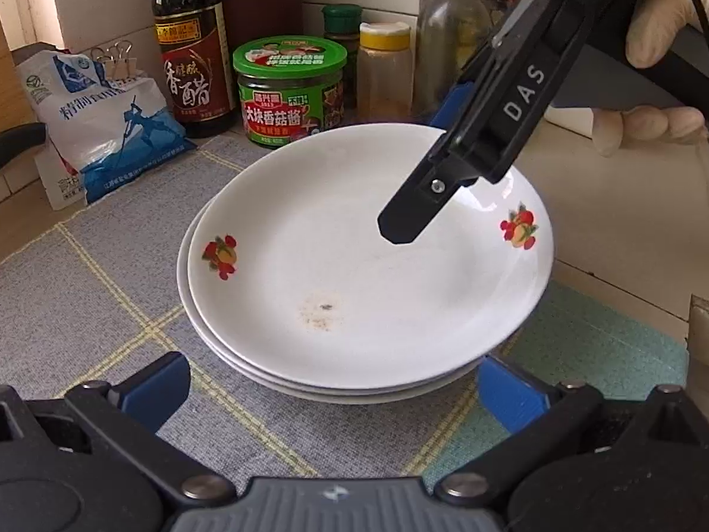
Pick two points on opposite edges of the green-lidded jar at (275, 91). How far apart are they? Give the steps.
True size ≈ 9.1 cm
Opposite edges: (239, 98), (342, 80)
Apparent size = √((342 − 239)² + (98 − 80)²) = 105 px
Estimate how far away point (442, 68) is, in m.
0.346
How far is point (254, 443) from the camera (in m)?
0.183
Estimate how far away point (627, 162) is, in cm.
37.1
